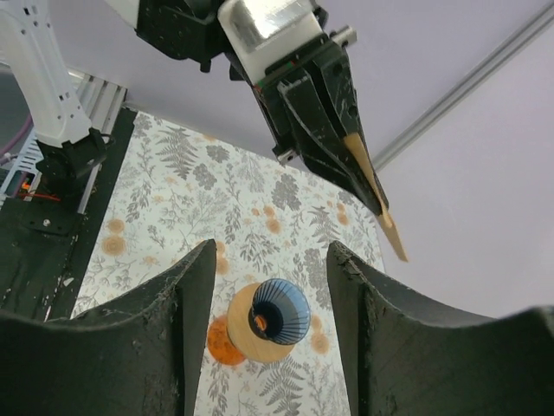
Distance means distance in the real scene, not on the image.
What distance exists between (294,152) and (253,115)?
626 mm

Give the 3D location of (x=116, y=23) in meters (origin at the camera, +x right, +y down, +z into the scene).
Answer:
(-0.325, -0.378, 0.686)

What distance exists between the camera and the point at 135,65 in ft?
2.501

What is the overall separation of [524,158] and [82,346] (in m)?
0.825

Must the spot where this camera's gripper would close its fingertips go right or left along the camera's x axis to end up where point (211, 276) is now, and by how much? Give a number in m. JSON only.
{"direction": "left", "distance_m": 0.024}

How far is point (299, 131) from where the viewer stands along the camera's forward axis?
0.852 feet

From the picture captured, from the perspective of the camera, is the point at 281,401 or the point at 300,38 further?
the point at 281,401

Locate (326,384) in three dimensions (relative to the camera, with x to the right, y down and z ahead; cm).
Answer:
(10.1, 34.6, 66.7)

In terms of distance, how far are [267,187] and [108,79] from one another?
456 millimetres

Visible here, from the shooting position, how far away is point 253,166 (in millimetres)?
889

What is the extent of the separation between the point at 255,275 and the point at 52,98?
1.546 ft

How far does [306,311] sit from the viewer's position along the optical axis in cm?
50.5

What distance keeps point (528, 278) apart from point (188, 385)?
71.7 centimetres

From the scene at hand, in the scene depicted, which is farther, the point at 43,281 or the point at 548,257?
the point at 548,257

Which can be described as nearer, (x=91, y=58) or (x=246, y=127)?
(x=91, y=58)

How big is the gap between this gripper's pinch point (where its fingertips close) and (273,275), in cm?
60.5

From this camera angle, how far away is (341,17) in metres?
0.692

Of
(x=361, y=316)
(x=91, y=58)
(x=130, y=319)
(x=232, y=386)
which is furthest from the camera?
(x=91, y=58)

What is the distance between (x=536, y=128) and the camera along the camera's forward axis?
664mm

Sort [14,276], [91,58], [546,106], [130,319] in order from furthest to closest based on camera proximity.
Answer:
[91,58]
[546,106]
[14,276]
[130,319]

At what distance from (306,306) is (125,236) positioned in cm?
35.8

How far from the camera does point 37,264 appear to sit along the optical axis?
1.732ft

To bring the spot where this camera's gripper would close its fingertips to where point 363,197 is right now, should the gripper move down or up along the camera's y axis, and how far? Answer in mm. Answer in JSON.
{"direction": "up", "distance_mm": 27}

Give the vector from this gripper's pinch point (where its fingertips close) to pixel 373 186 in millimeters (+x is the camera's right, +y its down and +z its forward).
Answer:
(76, -35, 108)

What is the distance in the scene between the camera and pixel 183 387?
9.6cm

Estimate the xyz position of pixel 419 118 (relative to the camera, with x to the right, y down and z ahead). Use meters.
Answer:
(0.390, -0.246, 0.914)

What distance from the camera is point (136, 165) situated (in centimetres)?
71.7
